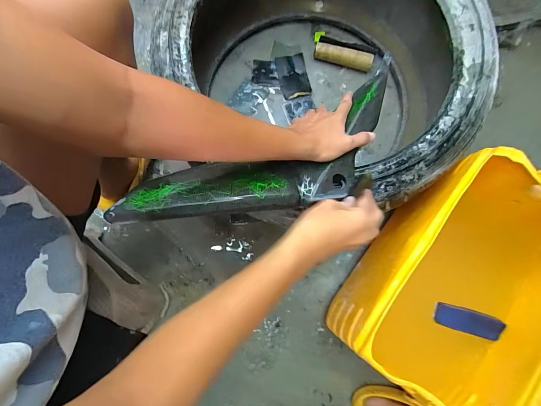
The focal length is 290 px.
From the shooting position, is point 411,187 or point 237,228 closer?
point 411,187

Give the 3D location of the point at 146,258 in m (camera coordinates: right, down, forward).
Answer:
(-0.276, 0.124, 0.632)

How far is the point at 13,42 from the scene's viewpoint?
0.173 m

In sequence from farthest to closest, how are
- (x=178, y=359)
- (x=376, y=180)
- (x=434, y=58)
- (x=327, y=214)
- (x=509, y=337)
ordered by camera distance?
(x=434, y=58), (x=509, y=337), (x=376, y=180), (x=327, y=214), (x=178, y=359)

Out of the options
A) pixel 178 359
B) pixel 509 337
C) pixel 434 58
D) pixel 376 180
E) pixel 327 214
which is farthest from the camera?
pixel 434 58

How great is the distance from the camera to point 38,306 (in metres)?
0.222

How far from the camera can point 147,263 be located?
0.630m

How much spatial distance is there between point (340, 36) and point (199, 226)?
59.8 cm

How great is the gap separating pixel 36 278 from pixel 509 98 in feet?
3.413

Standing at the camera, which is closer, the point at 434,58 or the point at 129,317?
the point at 129,317

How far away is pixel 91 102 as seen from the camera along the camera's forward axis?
0.214m

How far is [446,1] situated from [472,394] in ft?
2.176

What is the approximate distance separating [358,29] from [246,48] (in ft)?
0.925

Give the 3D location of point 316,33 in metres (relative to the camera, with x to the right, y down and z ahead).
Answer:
(0.115, -0.426, 0.759)

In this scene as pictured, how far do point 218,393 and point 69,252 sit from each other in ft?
1.583

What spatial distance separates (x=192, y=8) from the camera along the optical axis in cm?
50.9

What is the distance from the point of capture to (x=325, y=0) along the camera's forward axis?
75.3cm

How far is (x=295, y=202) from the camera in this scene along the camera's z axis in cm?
41.9

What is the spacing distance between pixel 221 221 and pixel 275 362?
322mm

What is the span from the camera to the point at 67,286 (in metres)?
0.257

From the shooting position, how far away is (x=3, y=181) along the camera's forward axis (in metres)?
0.199

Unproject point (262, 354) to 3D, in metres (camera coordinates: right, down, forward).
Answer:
(-0.018, 0.318, 0.607)

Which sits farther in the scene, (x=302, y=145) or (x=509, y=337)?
(x=509, y=337)
